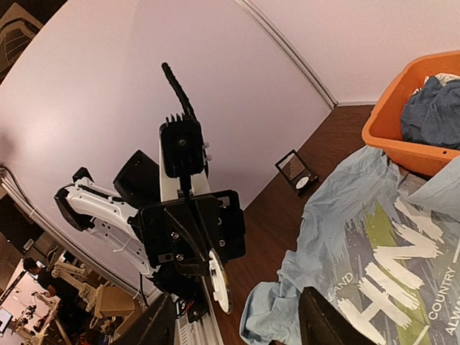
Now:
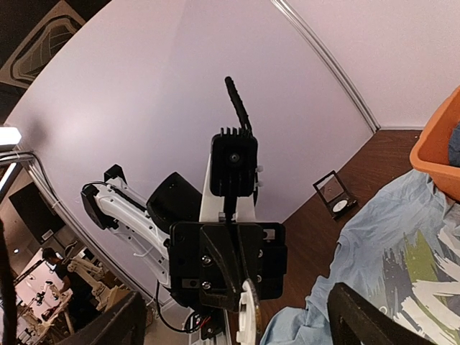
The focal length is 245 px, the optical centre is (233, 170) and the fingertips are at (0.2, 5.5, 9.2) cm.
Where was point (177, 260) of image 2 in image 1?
[150, 240]
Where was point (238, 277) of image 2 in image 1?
[204, 248]
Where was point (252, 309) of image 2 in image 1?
[220, 273]
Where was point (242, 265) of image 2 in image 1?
[206, 236]
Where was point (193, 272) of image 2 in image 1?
[166, 248]
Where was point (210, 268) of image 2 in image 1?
[180, 242]
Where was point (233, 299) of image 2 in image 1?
[204, 267]
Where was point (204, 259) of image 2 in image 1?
[173, 235]
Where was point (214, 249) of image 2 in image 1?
[179, 226]
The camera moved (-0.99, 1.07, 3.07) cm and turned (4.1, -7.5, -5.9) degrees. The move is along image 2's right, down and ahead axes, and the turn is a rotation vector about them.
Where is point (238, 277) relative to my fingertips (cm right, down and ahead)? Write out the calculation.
In image 1: (204, 248)
Lens distortion: too large to triangulate
Depth by eye: about 12.8 cm
Right of the camera: about 0.3 cm
Down from the camera: about 6.0 cm
Offset = (right, down, depth) - fingertips = (0.3, 6.0, 12.8) - (0.2, 5.5, 9.2) = (0.1, 0.5, 3.6) cm
Between the fingers? no
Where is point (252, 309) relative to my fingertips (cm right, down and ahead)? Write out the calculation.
In image 1: (220, 273)
Lens distortion: too large to triangulate
Depth by eye: about 9.8 cm
Right of the camera: about 0.9 cm
Down from the camera: about 6.3 cm
Offset = (right, down, depth) - fingertips = (0.9, 6.3, 9.8) - (0.2, 5.5, 9.2) = (0.7, 0.8, 0.6) cm
Between the fingers? maybe
